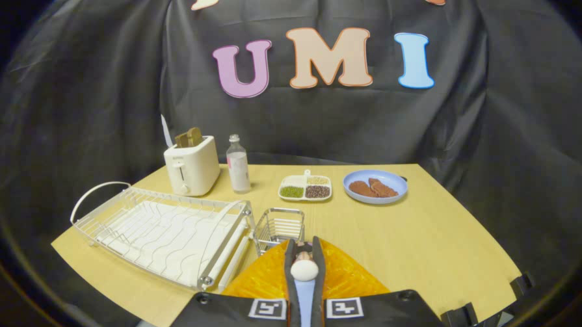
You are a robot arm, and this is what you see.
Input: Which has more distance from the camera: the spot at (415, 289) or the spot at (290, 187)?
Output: The spot at (290, 187).
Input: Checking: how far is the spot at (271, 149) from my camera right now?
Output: 97.9 centimeters.
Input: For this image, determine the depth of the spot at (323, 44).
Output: 77.5 centimeters.
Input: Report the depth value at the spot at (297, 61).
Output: 82.1 centimeters.
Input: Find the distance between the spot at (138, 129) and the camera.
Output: 87.4 centimeters.
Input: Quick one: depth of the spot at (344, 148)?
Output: 90.5 centimeters.
